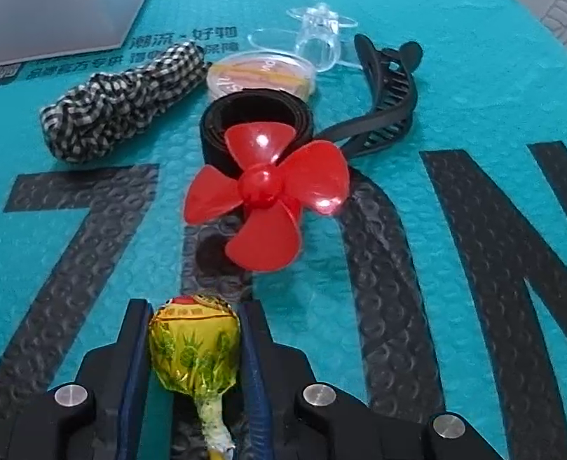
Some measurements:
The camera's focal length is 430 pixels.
Between the yellow-wrapped lollipop at (x=194, y=348) and the black clip at (x=387, y=92), the one more in the foreground is the yellow-wrapped lollipop.
The red fan at (x=264, y=197) appears at a camera distance of 5.2 in.
The camera sees the checked scrunchie at (x=120, y=106) at a depth of 6.5 in.
Looking at pixel (x=17, y=393) and the round orange case at (x=264, y=71), the camera sits closer to pixel (x=17, y=393).
Pixel (x=228, y=203) sits 5.3 in from the camera.
